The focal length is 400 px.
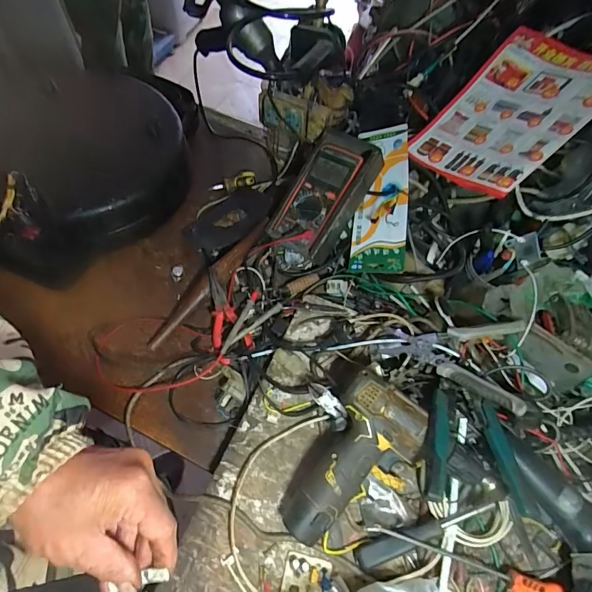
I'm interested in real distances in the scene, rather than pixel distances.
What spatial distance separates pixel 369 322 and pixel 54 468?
0.422 meters

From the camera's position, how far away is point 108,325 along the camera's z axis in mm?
605

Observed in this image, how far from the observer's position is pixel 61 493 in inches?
10.55

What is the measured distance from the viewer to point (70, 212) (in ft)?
1.895

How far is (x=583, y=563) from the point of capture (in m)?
0.410

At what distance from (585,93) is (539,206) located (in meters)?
0.160

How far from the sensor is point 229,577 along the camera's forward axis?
435 millimetres

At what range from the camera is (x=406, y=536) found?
44.3 centimetres

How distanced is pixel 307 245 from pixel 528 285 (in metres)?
0.316

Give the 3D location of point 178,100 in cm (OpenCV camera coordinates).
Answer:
(-21.5, -35.7, 74.1)

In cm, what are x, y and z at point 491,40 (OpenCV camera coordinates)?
(33.2, -43.3, 68.6)

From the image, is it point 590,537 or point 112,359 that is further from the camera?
point 112,359

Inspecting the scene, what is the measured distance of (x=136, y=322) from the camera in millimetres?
612

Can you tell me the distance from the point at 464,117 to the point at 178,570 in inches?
28.85

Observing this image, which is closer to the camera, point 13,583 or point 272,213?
point 13,583

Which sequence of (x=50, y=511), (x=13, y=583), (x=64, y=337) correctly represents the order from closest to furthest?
(x=50, y=511) < (x=13, y=583) < (x=64, y=337)

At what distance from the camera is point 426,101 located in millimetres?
688

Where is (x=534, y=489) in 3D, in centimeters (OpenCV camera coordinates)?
(25.7, 20.9, 43.7)

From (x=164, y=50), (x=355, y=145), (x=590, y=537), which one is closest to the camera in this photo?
(x=590, y=537)

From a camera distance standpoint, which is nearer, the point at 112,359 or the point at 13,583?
the point at 13,583

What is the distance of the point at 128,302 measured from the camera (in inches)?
24.73

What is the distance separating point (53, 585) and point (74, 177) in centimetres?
102.9

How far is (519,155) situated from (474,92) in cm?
14.7
